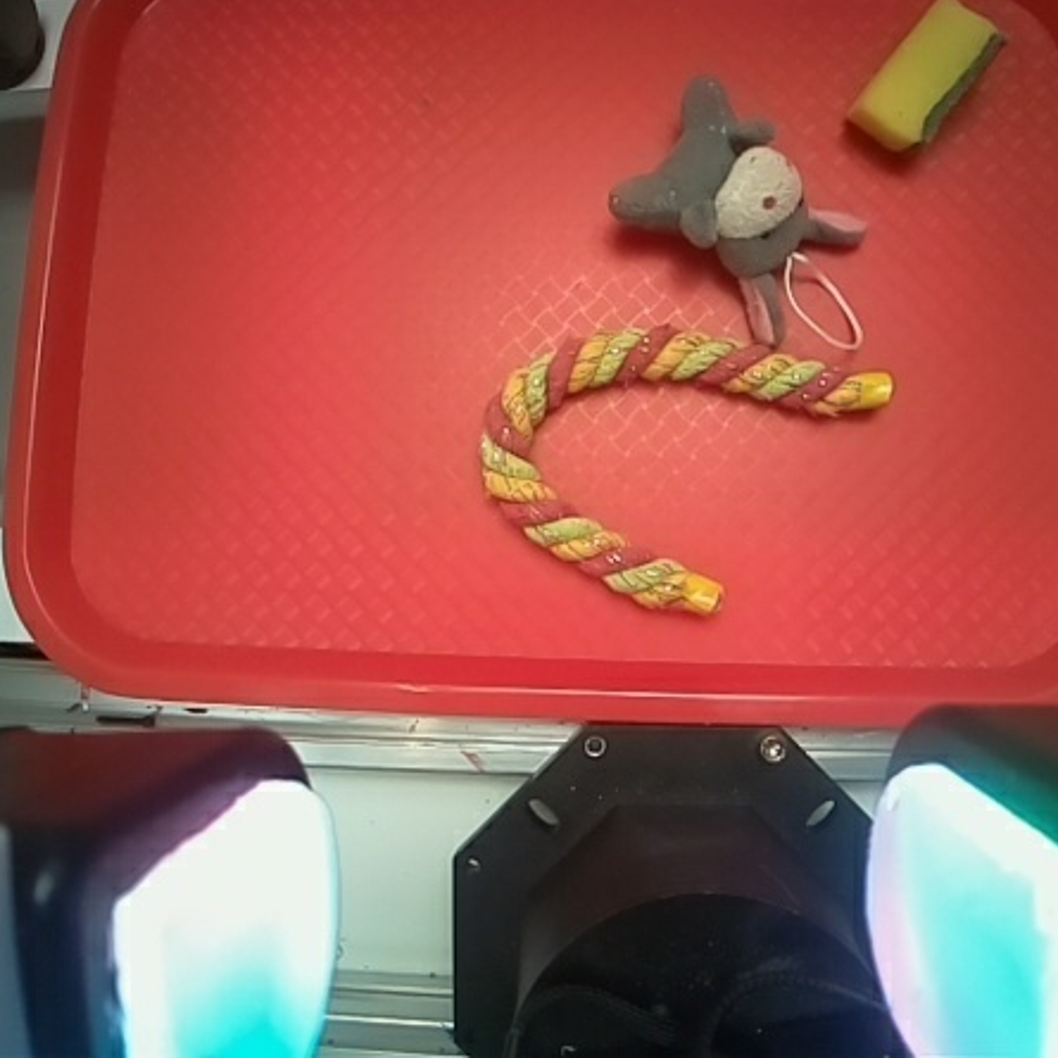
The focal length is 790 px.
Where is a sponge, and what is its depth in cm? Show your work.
Pixel: (926, 70)
Opposite edges: (894, 52), (959, 104)
Size in pixels = √((959 − 894)² + (104 − 52)²) = 83 px
True size ≈ 3.2 cm
Distance from the camera = focal length × true size / size in pixels = 790 × 3.2 / 83 = 30.5 cm
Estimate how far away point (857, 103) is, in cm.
29.6
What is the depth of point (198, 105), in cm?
31.3
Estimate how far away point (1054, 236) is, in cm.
30.0
